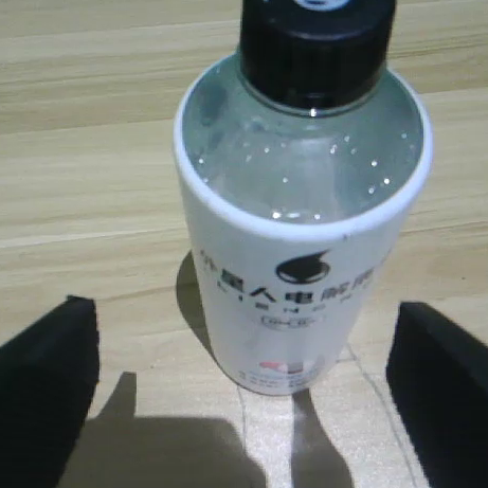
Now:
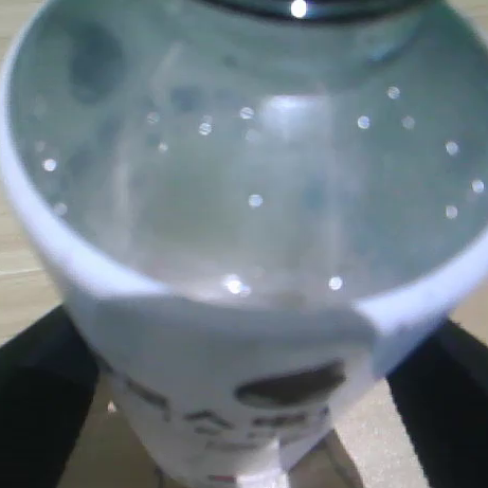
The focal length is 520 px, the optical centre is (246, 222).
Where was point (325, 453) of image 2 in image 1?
[355, 366]
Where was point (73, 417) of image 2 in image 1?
on the gripper
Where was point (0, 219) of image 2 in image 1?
[117, 195]
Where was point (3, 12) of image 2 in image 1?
[109, 35]
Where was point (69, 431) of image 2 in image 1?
on the gripper
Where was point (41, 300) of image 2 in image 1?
[149, 253]
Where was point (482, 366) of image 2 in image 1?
on the gripper
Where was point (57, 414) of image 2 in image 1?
on the gripper
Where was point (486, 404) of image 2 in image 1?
on the gripper
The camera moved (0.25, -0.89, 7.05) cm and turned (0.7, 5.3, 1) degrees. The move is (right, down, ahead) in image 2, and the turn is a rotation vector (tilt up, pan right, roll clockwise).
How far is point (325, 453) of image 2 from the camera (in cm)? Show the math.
In image 1: (355, 366)
Lens distortion: small
With the camera's turn undone = (355, 366) rotated by (-0.7, -5.3, -1) degrees = (308, 369)
Shift in y = 369 − 453 = -84 px
Pixels from centre = 369 − 222 = 147 px
Depth = (focal length × move down − pixels from centre × move ahead) ÷ shift = (520 × (-0.89) − 147 × 7.05) ÷ (-84) = (-462.8 − 1036.35) ÷ (-84) = -1499.15 ÷ (-84) = 17.8 cm
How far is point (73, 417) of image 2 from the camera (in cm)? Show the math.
In image 1: it moves with the camera, so can't triangulate
Depth ≈ 10.8 cm
